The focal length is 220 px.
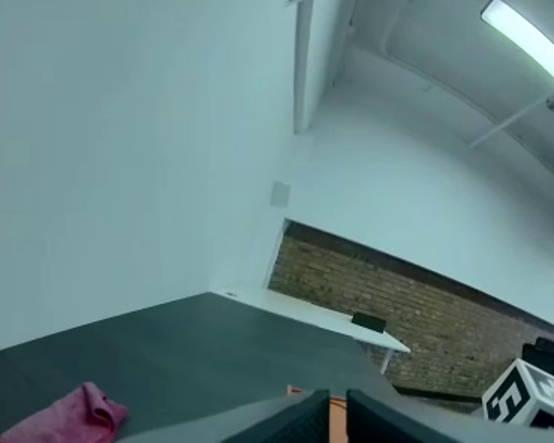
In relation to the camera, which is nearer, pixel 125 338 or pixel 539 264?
pixel 125 338

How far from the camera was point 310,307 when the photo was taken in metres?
1.533

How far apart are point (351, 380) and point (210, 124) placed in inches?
34.37

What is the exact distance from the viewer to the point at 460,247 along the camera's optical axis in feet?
5.687

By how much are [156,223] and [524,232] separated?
3.269 m

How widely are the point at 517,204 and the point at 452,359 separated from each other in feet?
6.497

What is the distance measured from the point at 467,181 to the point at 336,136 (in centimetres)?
142.0

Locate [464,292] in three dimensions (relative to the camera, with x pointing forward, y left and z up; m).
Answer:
(1.733, -1.905, -0.646)

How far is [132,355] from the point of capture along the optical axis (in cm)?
37.3

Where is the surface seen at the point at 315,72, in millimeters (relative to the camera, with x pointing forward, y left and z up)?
(1441, -204, 994)

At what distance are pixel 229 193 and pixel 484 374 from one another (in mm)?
3120

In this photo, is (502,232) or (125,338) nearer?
(125,338)

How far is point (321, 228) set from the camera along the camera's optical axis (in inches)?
74.97

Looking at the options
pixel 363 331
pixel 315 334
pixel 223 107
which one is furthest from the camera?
pixel 363 331

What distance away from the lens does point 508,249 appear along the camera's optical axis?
5.455 feet

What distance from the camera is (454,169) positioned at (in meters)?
1.898

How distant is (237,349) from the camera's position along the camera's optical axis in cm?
54.6

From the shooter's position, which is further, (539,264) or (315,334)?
(539,264)

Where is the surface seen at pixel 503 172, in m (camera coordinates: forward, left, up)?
(1.847, -2.475, 0.741)

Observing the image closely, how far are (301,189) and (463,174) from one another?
1668 millimetres

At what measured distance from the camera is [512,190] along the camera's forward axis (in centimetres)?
179.3

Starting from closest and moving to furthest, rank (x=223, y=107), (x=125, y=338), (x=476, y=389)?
(x=125, y=338) → (x=223, y=107) → (x=476, y=389)

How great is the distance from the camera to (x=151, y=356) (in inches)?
15.48
